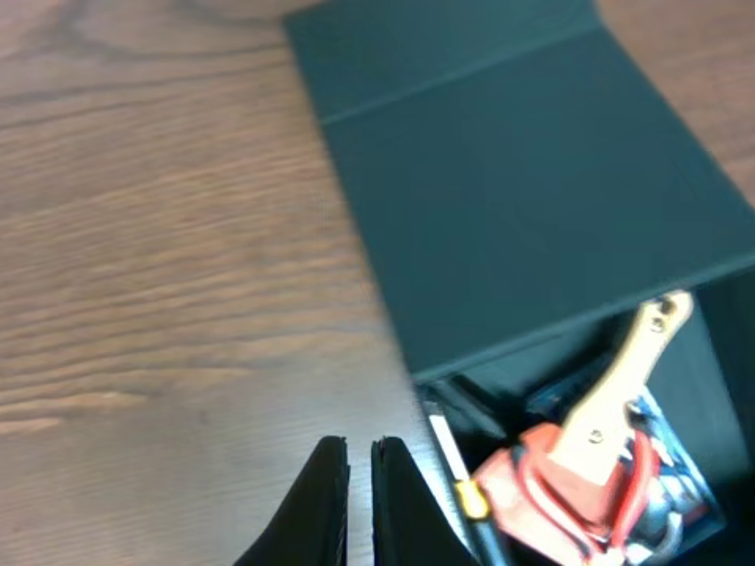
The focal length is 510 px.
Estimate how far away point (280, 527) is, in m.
0.061
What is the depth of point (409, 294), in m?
0.278
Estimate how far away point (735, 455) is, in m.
0.335
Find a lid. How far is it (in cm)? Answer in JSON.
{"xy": [546, 205], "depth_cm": 28.6}
